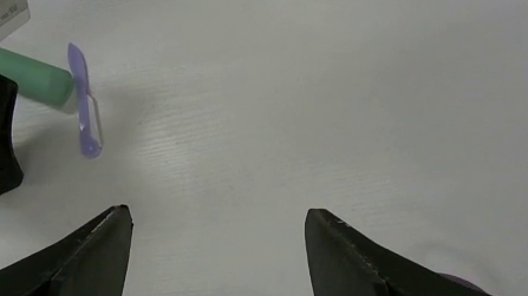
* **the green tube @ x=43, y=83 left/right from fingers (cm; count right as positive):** -13.9
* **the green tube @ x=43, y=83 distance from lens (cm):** 37.1
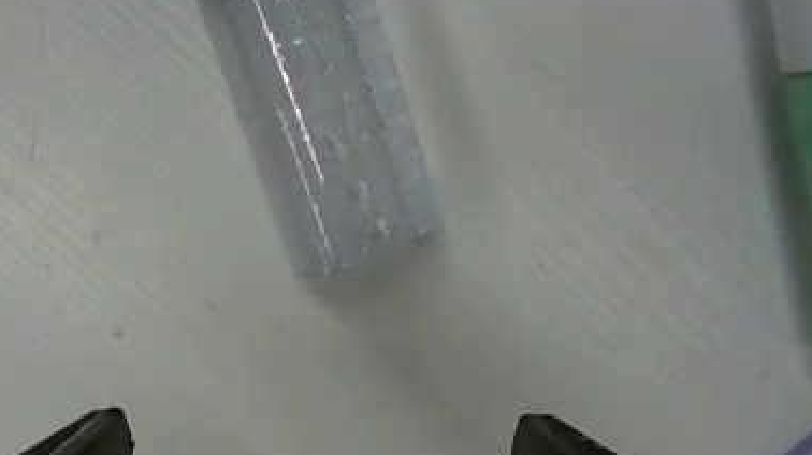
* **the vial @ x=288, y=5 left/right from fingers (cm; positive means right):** -0.6
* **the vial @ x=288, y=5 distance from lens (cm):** 16.5
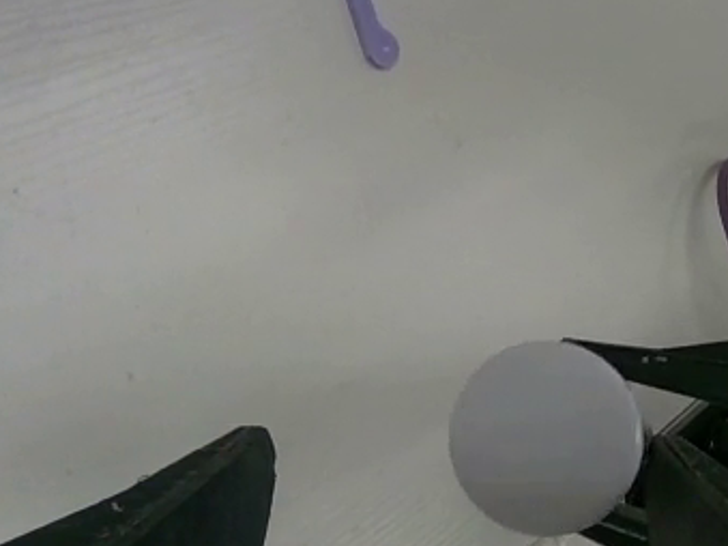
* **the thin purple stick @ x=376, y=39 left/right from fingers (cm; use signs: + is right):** -4.2
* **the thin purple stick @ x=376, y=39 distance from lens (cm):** 35.6
